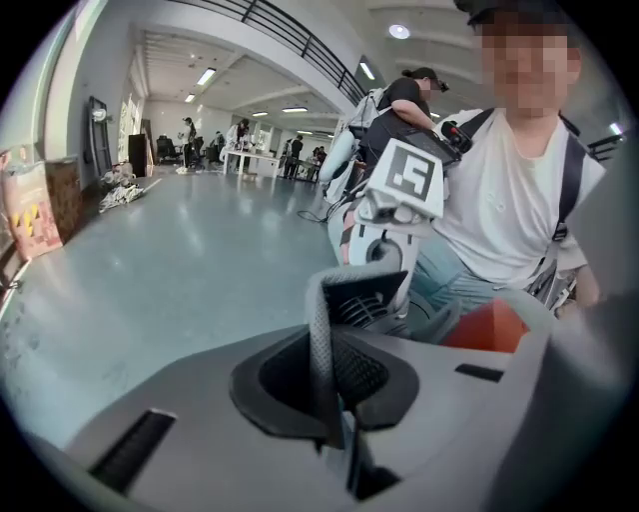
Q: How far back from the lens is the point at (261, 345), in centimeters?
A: 7.5 centimeters
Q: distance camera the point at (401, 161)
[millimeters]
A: 129 millimeters
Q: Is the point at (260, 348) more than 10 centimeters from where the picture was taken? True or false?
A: False
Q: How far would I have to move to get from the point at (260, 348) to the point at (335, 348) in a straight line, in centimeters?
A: 4.9 centimeters
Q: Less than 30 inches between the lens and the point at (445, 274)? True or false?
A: True
